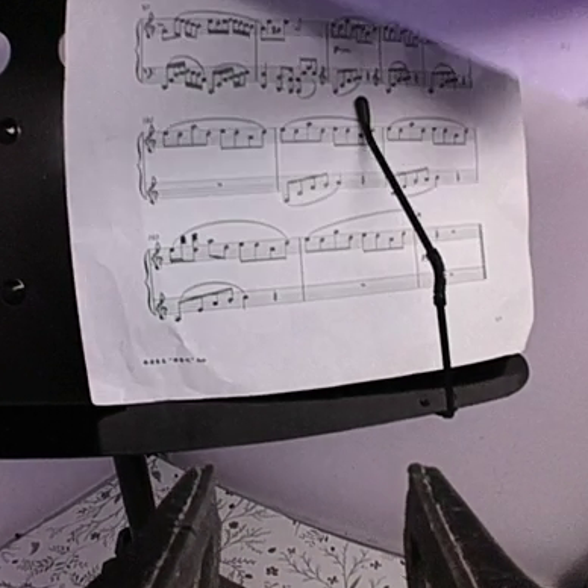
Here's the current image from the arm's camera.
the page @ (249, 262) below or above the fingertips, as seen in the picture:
Above.
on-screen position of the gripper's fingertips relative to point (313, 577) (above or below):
Above.
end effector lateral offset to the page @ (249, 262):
26 mm left.
